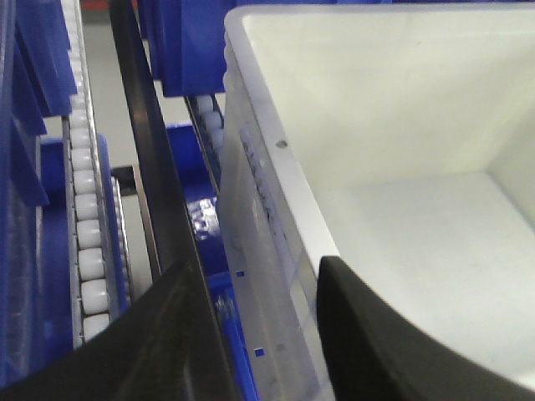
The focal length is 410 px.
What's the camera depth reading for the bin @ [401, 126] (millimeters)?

The camera is 439 mm from the bin @ [401, 126].

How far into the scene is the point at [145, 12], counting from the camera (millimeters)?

The depth is 563 mm.

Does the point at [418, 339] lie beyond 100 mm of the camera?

no

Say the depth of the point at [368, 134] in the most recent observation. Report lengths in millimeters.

It's 436 mm away.

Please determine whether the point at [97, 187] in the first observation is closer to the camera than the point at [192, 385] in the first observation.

no

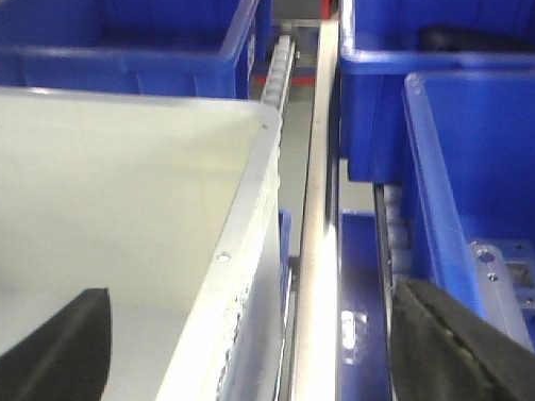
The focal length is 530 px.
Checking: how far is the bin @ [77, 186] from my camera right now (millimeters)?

Roughly 426 mm from the viewpoint.

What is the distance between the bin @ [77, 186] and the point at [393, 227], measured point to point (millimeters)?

Best guess: 340 mm.

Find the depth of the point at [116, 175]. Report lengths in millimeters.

Its depth is about 410 mm.

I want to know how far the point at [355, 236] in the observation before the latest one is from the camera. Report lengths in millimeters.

Around 453 mm.

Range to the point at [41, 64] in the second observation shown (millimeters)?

The camera is 585 mm from the point at [41, 64] in the second observation shown.

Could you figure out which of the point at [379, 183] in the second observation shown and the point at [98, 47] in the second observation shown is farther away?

I think the point at [98, 47] in the second observation shown.

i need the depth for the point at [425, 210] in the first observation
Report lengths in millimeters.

Roughly 488 mm.

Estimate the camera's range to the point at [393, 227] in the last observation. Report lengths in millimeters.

Roughly 590 mm from the viewpoint.

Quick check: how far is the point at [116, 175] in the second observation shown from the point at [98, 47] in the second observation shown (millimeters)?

roughly 650 mm

